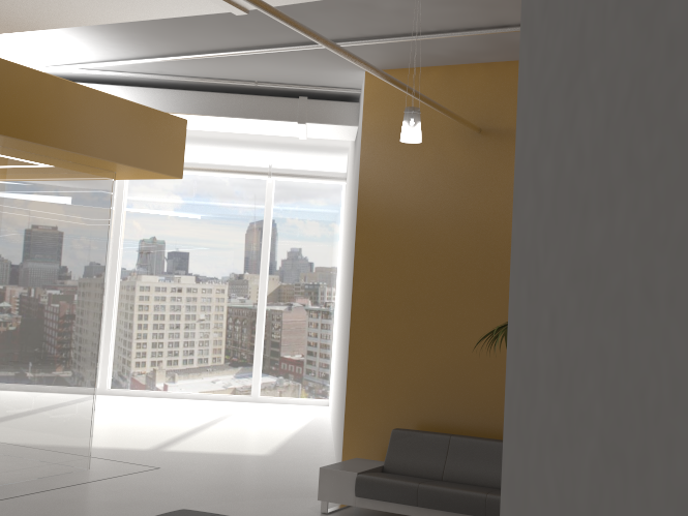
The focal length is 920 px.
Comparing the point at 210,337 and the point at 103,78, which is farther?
the point at 210,337

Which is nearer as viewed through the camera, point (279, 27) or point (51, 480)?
point (279, 27)

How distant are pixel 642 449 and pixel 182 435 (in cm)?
1252

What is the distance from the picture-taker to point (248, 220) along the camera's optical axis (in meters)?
17.9

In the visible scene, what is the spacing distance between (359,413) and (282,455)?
2.49m

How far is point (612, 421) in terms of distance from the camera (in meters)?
1.12

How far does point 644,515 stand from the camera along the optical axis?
1.00m

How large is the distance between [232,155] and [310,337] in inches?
152

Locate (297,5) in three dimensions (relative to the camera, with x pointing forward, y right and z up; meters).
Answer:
(7.90, -0.41, 2.20)

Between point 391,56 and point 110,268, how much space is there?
10080 millimetres

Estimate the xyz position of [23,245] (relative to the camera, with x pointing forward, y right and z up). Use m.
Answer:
(9.32, -3.20, 0.13)

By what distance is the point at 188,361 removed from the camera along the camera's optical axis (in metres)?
17.8

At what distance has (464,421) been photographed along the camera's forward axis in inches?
360

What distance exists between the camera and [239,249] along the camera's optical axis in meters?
17.9

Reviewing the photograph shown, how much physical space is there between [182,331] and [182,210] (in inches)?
91.6

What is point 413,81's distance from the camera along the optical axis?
9681 millimetres

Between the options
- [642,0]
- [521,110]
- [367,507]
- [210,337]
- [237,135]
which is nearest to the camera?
[642,0]

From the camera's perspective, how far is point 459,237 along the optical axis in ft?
30.5

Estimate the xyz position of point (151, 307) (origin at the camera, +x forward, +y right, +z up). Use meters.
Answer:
(17.79, -3.67, -0.94)

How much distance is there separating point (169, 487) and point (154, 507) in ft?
2.98

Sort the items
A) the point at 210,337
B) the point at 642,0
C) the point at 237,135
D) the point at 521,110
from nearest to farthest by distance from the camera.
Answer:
the point at 642,0, the point at 521,110, the point at 237,135, the point at 210,337

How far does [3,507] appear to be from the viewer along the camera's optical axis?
27.3ft
